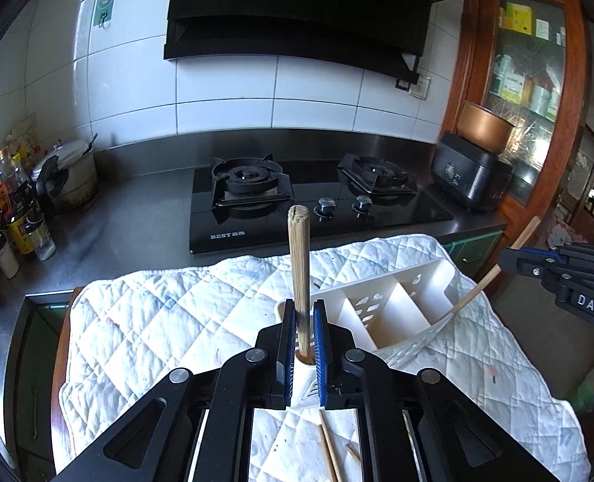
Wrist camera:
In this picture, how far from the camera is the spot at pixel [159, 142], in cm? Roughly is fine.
The distance between the lens and the spot at pixel [159, 142] is 67 cm.

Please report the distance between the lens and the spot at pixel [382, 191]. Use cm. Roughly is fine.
The camera's distance to the spot at pixel [382, 191] comes out to 71 cm.

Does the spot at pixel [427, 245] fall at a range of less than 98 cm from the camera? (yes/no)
Yes

